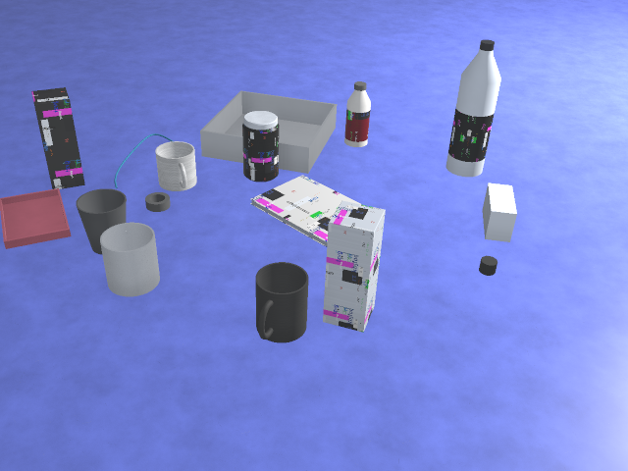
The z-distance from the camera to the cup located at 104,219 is 119 centimeters.
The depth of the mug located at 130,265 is 111 centimeters.
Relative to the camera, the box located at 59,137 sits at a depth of 138 centimeters.
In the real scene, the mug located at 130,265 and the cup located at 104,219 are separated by 13 centimeters, point to point.
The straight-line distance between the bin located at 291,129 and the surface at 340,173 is 26 centimeters.
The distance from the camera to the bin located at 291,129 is 174 centimeters.
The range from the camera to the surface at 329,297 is 107 centimeters.
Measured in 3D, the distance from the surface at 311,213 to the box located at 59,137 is 56 centimeters.
